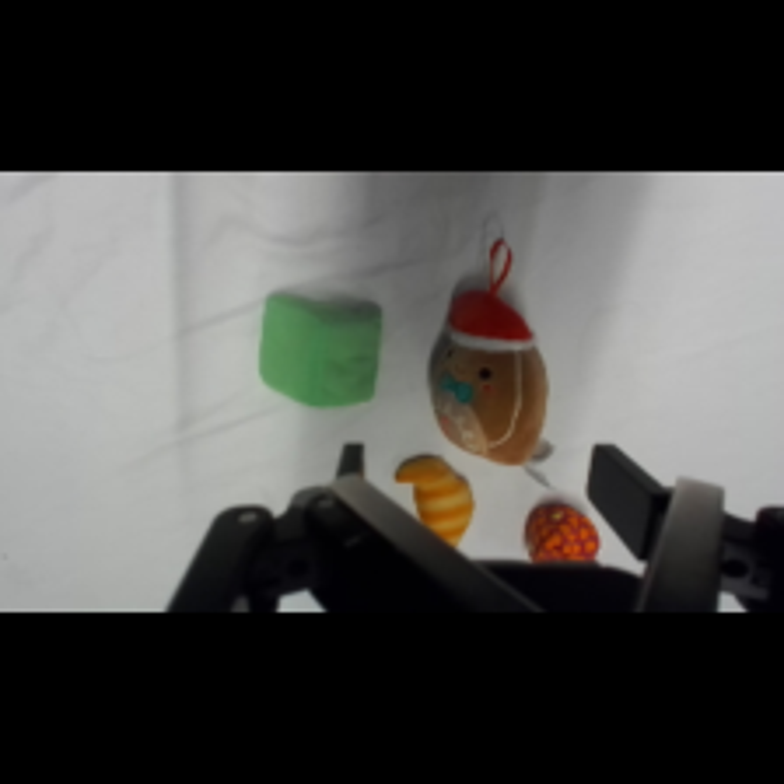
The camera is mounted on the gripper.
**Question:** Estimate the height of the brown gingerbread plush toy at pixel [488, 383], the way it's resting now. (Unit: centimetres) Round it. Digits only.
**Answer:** 9

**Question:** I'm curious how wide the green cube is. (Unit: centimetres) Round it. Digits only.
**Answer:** 10

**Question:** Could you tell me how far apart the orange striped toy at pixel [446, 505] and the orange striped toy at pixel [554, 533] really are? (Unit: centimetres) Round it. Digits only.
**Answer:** 11

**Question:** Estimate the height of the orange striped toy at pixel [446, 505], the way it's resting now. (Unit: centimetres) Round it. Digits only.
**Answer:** 3

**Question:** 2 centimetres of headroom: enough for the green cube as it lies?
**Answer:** no

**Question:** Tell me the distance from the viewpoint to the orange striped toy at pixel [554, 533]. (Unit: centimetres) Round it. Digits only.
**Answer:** 42

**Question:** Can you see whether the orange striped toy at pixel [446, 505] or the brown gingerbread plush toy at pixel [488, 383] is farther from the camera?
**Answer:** orange striped toy

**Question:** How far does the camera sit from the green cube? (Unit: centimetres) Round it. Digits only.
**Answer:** 34

